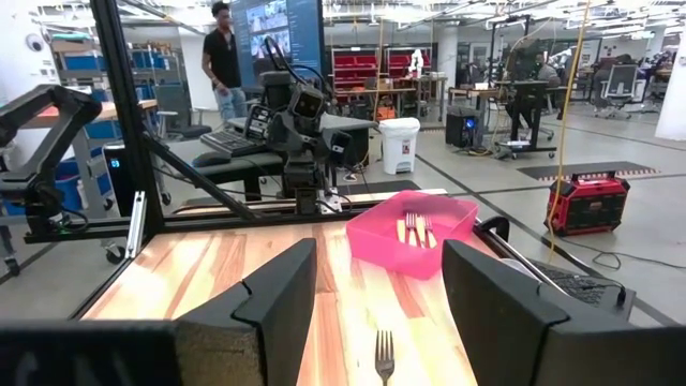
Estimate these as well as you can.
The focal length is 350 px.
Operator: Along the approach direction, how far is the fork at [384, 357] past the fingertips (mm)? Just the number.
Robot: 245
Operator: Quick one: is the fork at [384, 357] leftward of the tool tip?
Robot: no
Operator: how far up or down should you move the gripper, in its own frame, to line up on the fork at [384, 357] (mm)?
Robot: down 294
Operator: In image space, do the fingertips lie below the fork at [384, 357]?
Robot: no
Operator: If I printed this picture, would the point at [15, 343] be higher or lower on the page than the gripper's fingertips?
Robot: lower
